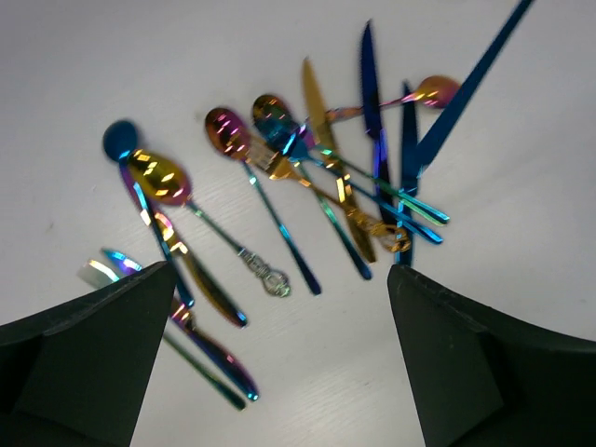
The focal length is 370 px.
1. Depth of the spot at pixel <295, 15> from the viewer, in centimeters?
~37.5 centimeters
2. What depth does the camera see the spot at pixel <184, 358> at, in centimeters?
~36.2 centimeters
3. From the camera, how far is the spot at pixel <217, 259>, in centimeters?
~36.6 centimeters
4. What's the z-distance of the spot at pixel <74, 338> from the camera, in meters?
~0.083 meters
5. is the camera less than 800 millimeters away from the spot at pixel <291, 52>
yes
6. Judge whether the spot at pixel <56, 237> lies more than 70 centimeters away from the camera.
no
